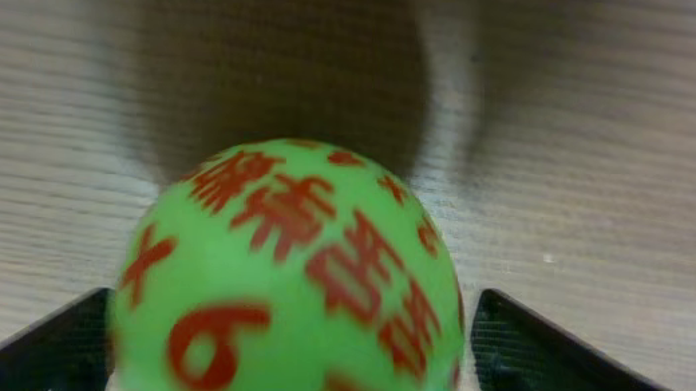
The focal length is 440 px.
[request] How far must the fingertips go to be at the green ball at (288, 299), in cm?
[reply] 4.3 cm
